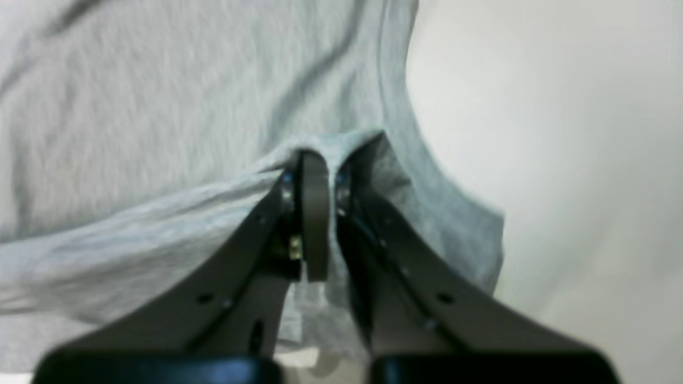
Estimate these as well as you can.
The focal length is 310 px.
Between point (3,134) and point (479,221), the one that lies farther from the camera is point (3,134).
Looking at point (614,350) and point (103,166), the camera sits closer to point (614,350).
Relative to the camera, point (323,66) sits at a depth of 8.2 inches.
The distance from the camera to point (678,9) is 7.8 inches.
Seen from the camera, point (6,247) lies at a depth of 7.9 inches.
